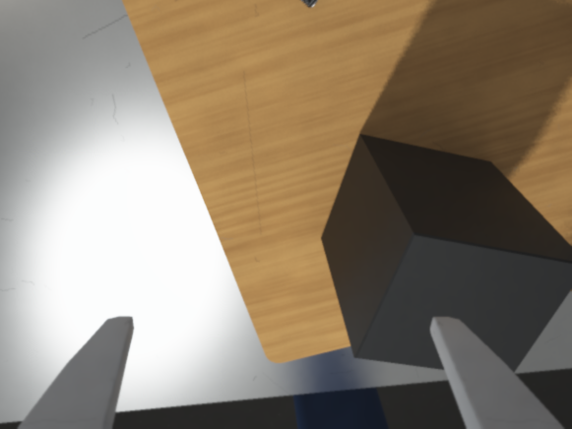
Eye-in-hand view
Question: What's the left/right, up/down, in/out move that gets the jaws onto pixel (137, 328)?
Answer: Left by 3 inches, then down by 7 inches, then forward by 6 inches.

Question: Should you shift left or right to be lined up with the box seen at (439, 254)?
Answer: Right.

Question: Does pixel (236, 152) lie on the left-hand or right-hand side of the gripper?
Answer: Left.

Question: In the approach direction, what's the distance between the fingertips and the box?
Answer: 3 inches.

